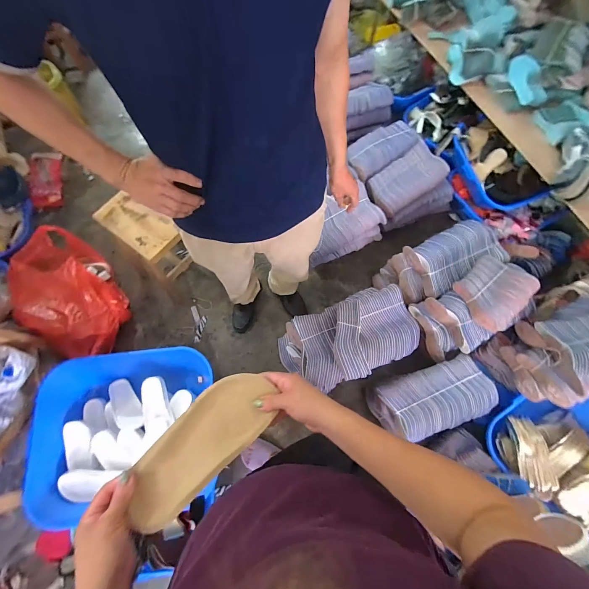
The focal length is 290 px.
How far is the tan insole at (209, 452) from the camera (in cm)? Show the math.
Endpoints: (271, 382), (130, 524)
Real size ≈ 28.9 cm
Size in pixels = √((271 - 130)² + (524 - 382)²) = 200 px
Depth = focal length · real size / size in pixels = 290 · 28.9 / 200 = 41.9 cm
